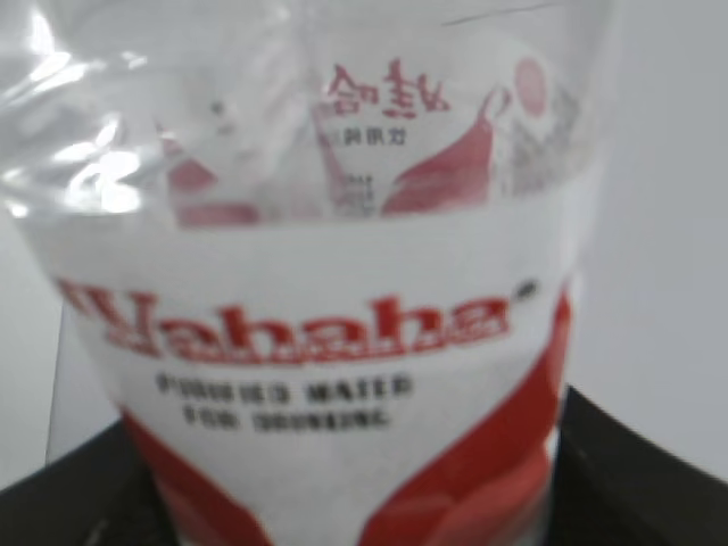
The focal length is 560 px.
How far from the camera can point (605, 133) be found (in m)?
0.353

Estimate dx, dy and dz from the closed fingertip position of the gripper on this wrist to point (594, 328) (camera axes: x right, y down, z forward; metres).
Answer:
(0.133, 0.019, 0.204)

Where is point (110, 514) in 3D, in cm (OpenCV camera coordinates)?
(-2.8, 2.9, 6.2)

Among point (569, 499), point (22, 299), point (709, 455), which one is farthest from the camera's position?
point (22, 299)

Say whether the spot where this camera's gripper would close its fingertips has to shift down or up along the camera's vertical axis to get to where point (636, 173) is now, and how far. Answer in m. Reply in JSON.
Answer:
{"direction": "up", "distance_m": 0.075}

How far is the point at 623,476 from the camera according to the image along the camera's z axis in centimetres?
6.8

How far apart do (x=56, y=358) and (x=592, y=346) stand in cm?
32.9

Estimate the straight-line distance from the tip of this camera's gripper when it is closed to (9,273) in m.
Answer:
0.300

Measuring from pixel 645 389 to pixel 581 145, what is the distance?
0.148 meters

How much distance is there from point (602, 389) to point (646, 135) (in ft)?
0.545

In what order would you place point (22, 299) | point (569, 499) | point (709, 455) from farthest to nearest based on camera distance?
1. point (22, 299)
2. point (709, 455)
3. point (569, 499)

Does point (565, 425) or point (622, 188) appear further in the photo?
point (622, 188)

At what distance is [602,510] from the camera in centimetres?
6.3

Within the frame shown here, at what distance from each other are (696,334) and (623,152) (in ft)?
0.393

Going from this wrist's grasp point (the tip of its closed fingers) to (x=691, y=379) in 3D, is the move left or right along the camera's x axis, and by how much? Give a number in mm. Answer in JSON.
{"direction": "right", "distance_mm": 179}

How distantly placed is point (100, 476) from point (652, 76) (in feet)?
1.300

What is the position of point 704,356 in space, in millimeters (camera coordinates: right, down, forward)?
(188, 58, 313)

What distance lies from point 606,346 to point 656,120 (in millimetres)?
154

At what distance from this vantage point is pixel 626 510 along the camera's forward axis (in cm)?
6.1

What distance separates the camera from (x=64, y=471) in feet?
0.236

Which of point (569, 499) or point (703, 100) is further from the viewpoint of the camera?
point (703, 100)

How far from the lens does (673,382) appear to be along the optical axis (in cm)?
30.9

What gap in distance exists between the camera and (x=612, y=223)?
34.7 centimetres

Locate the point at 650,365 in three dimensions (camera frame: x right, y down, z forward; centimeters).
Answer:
(15.8, 6.3, 31.4)

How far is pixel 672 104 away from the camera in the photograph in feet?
1.194

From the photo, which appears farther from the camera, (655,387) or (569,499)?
(655,387)

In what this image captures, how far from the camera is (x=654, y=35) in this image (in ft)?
1.229
